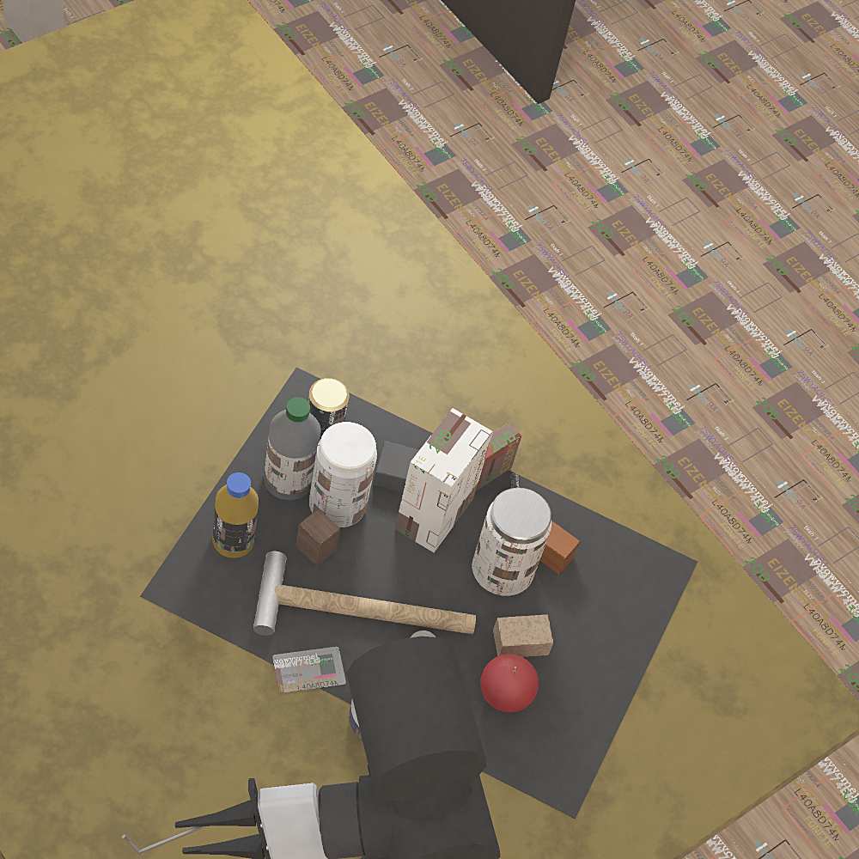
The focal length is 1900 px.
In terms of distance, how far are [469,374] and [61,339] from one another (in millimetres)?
574

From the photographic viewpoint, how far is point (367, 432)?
8.008ft

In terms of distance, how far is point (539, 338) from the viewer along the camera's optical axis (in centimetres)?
275.4

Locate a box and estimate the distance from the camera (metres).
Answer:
(523,636), 2.435 metres

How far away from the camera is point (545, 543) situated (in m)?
2.43

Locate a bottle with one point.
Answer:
[291,451]

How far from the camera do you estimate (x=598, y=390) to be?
363.6 centimetres

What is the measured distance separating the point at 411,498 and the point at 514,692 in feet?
0.95

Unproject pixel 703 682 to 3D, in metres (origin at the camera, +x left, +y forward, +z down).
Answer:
(-0.357, 2.475, 0.330)

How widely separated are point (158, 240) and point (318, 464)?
1.704 ft

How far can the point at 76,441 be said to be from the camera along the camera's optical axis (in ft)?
8.37

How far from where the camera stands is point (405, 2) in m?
4.15

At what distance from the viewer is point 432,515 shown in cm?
246.4

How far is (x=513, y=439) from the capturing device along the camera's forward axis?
2.55m

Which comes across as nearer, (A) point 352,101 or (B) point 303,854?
(B) point 303,854

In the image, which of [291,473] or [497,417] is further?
[497,417]

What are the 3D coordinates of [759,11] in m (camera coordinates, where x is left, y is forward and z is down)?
(-0.747, 4.289, -0.945)

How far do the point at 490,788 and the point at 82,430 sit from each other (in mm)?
733

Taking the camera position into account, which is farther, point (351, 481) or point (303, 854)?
point (351, 481)
